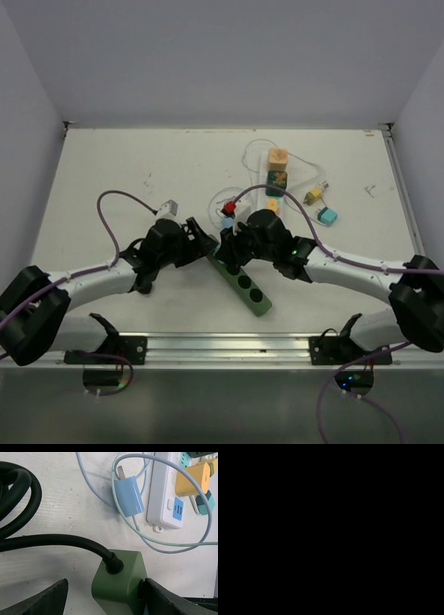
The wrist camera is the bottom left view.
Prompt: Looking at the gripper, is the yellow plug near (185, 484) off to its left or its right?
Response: Right.

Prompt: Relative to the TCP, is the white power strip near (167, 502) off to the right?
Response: Yep.

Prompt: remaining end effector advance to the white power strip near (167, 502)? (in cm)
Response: ~14.6 cm.

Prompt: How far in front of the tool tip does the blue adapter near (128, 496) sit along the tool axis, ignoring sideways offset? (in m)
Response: ~0.090 m.

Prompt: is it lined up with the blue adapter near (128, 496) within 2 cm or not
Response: Nope.

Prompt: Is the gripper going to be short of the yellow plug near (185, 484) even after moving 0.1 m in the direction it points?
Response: Yep.

